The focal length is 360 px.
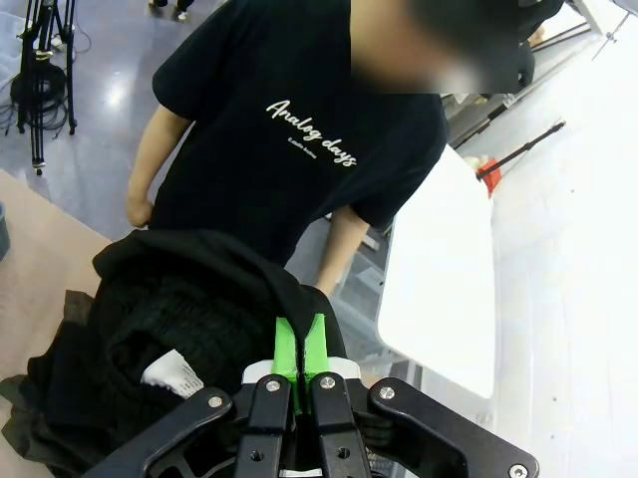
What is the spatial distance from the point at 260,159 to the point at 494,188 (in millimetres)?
2463

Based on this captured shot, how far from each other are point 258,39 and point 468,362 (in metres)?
1.117

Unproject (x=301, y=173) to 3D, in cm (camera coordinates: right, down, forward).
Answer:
(-2.6, -11.6, 56.9)

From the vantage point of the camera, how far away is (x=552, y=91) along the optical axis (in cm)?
242.5

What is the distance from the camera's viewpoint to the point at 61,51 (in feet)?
5.209

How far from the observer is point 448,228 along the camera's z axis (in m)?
1.371

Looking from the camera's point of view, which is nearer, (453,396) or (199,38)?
(199,38)

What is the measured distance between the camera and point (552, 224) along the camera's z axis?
6.114 feet

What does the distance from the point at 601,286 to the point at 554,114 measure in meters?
1.598

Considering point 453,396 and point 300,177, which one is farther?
point 453,396

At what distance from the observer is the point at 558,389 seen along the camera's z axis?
4.281 feet

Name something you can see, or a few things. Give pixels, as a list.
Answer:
- black garment (190, 310)
- white label (170, 373)

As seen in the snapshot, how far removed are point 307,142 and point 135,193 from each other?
1.498ft

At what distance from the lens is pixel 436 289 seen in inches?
46.05

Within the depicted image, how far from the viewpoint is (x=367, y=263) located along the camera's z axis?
2.091 metres

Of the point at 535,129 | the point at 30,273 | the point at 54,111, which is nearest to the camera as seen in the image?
the point at 30,273

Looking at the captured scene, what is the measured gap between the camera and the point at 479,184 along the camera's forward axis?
175.4 cm

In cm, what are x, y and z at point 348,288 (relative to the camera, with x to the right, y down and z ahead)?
(17.0, 23.3, 203.7)
